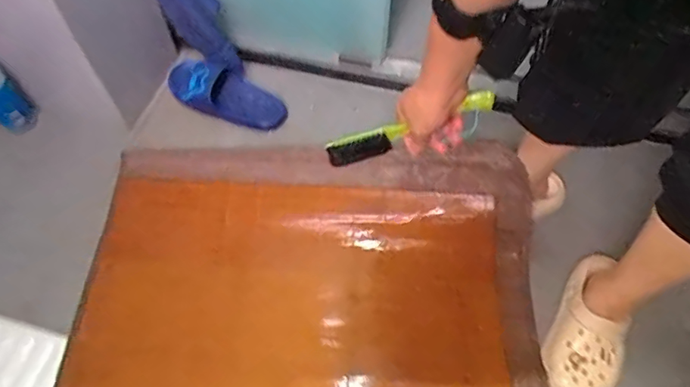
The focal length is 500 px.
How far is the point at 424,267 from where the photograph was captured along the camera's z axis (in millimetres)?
874

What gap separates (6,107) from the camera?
1106 mm

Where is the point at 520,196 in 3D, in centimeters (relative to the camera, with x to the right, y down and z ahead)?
(30.0, 0.5, 85.9)

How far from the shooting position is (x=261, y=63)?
3.568 feet

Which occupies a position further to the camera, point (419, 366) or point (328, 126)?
point (328, 126)

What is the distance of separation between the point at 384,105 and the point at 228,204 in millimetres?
421

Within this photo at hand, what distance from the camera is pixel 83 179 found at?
1.291m

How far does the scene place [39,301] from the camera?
56.60 inches

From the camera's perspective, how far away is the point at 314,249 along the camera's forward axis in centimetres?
91.9

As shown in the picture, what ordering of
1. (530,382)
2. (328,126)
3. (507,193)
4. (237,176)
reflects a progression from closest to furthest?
(530,382) < (507,193) < (237,176) < (328,126)

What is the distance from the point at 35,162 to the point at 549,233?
1.164 meters

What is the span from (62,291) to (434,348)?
3.784 ft

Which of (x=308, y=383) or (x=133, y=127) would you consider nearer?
(x=308, y=383)

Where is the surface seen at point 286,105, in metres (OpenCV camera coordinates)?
(-0.128, -0.193, 1.105)

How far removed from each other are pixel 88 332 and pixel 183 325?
161 mm

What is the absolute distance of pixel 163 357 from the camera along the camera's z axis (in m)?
0.840

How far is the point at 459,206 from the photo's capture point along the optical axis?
0.870m

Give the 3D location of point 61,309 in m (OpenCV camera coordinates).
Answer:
(-0.828, 0.339, 1.474)

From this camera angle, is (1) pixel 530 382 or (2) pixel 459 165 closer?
(1) pixel 530 382

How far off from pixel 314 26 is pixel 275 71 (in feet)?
0.536

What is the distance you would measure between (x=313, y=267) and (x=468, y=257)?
10.71 inches

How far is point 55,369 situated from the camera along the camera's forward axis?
850 mm

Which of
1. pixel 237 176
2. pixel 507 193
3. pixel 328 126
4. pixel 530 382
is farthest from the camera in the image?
pixel 328 126
